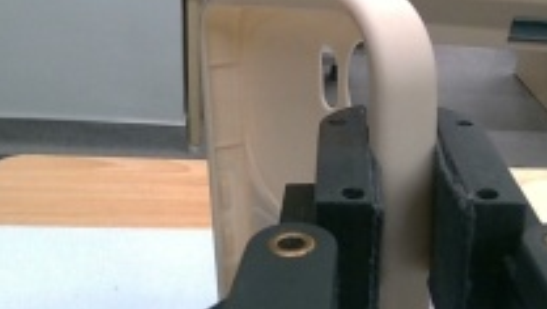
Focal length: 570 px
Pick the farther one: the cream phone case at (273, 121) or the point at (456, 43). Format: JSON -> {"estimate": "point at (456, 43)"}
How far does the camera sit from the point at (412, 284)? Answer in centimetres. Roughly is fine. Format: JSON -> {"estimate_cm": 9}
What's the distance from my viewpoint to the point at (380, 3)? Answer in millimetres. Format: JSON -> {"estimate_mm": 93}
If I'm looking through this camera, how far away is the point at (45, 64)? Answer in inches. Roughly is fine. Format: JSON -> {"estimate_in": 55}
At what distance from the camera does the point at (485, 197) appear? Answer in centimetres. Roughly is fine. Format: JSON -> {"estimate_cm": 8}
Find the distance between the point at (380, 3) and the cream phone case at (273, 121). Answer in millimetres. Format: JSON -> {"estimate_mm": 56}
